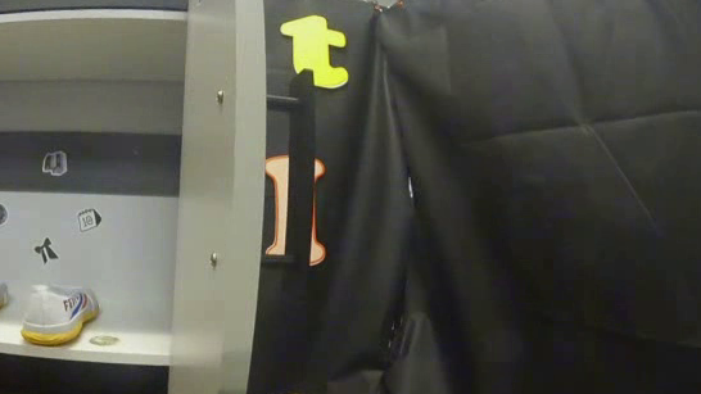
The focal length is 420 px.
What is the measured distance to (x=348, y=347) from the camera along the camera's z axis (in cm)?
107.3

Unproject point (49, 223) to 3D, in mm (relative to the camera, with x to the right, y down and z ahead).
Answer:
(-489, 44, 543)

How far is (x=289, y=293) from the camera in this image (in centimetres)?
101.7

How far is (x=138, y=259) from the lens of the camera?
614 mm

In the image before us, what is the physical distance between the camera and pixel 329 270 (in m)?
1.080

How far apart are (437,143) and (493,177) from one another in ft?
0.758

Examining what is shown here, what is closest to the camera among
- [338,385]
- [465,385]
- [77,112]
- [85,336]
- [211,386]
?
[211,386]

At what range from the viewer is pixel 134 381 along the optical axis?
0.558 metres

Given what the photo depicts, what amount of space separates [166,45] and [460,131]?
2.374ft

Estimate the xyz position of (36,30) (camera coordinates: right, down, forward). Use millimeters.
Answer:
(-366, -268, 377)

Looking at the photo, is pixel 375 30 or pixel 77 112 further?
pixel 375 30

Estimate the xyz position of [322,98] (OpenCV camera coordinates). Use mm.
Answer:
(-63, -319, 1168)

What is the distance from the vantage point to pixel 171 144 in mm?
656

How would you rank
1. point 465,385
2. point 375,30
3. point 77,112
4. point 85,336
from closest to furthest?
point 85,336 → point 77,112 → point 465,385 → point 375,30

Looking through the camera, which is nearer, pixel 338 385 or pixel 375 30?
pixel 338 385

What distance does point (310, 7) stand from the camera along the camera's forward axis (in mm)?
1244

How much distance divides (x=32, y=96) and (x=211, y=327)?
2.123ft

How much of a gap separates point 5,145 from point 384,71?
1.091 meters

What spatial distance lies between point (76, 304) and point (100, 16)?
16.32 inches

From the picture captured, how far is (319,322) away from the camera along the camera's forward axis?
104.6 centimetres

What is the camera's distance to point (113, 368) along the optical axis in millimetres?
544

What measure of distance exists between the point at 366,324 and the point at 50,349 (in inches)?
34.78

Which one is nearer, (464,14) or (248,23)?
(248,23)
